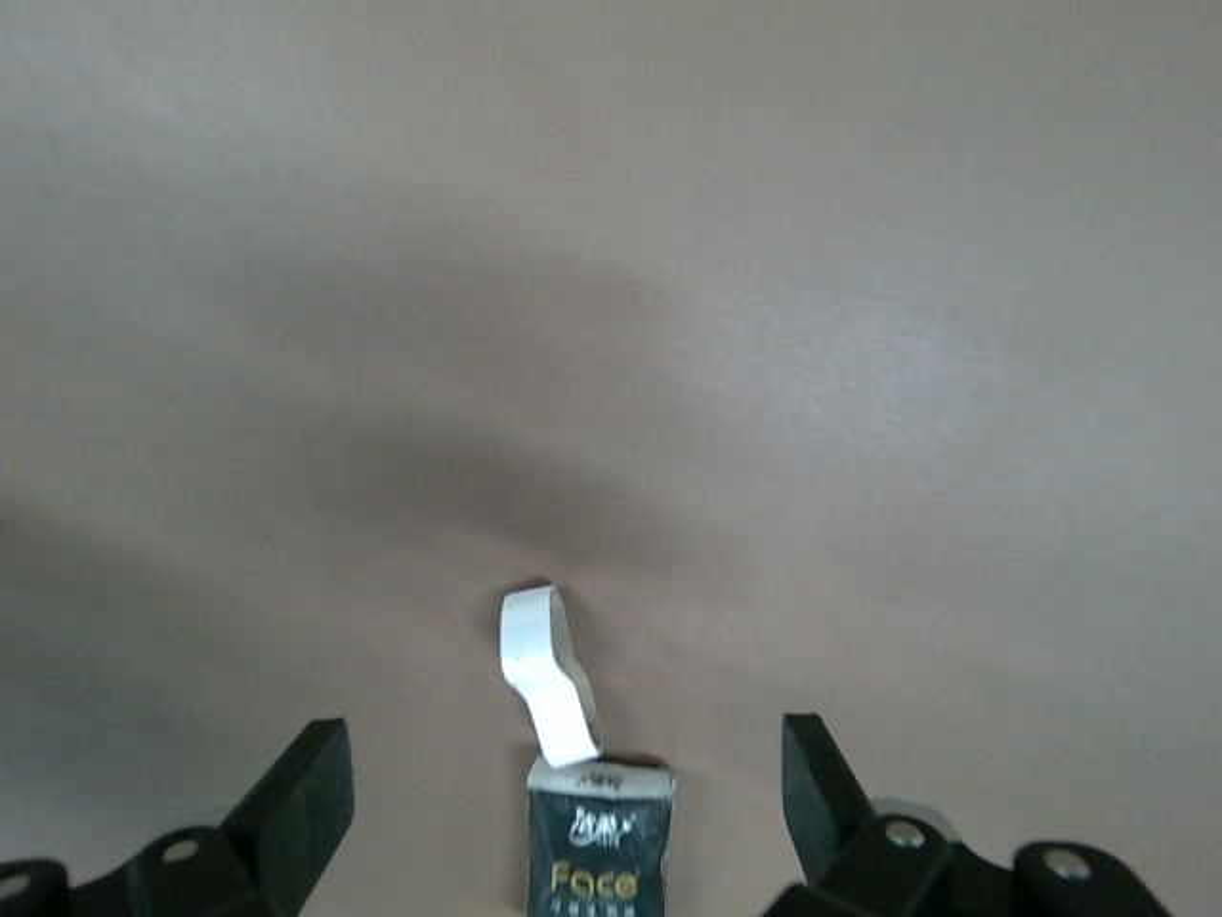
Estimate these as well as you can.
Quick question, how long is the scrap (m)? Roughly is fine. 0.07
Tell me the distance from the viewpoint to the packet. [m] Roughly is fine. 0.26
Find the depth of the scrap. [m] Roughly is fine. 0.25
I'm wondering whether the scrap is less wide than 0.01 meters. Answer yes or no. No
